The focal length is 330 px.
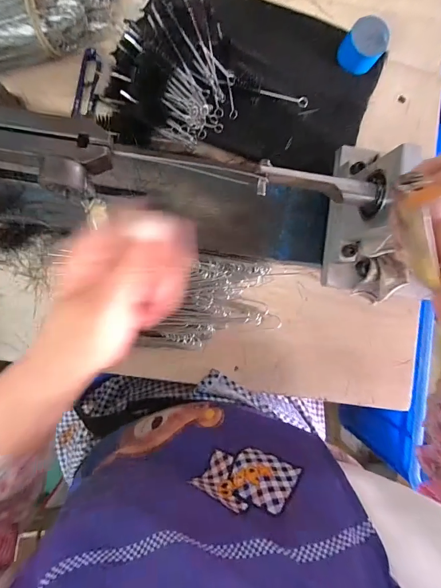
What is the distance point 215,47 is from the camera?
377mm

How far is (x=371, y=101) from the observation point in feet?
1.390

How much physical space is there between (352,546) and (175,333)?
0.238m

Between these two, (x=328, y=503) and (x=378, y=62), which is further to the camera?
(x=378, y=62)

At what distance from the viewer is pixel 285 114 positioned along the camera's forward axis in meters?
0.402

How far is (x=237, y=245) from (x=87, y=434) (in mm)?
302

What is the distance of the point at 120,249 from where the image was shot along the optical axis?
0.169 meters

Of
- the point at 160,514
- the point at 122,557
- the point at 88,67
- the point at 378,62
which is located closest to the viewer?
the point at 122,557

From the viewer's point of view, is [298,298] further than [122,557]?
Yes

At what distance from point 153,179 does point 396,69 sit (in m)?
0.353

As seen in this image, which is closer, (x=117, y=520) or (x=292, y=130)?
(x=117, y=520)

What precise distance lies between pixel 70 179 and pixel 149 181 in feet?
0.428

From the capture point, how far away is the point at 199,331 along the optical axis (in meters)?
0.386

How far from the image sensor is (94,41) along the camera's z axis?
1.217 feet

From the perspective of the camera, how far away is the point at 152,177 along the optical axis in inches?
14.01

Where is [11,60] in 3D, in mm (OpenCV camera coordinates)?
(-244, -273, 357)

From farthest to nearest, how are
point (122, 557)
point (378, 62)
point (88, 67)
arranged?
point (378, 62)
point (88, 67)
point (122, 557)

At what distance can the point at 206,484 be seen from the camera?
0.250 metres

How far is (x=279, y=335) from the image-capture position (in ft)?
1.376

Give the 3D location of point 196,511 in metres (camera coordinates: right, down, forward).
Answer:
(-0.016, 0.138, 0.221)

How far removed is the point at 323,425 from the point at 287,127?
0.414 m

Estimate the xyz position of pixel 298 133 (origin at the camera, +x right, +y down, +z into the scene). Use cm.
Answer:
(9.7, -20.2, 40.7)

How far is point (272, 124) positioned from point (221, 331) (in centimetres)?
26.7
